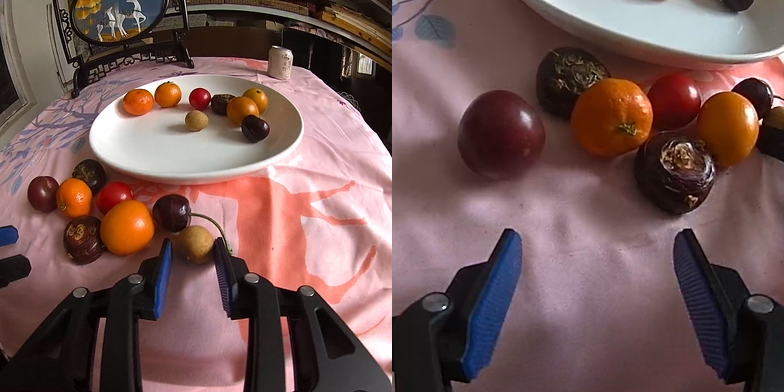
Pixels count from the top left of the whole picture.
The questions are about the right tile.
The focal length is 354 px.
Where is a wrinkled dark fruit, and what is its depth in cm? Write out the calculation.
Location: (674, 171)
Endpoints: (646, 142), (704, 200)
Apparent span = sqrt((704 - 646)**2 + (200 - 142)**2) = 82 px
True span ~ 3.9 cm
Depth = focal length * true span / apparent span = 354 * 3.9 / 82 = 16.8 cm
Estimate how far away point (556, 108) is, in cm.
18.1
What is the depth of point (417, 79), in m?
0.184
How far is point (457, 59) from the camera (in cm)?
19.8
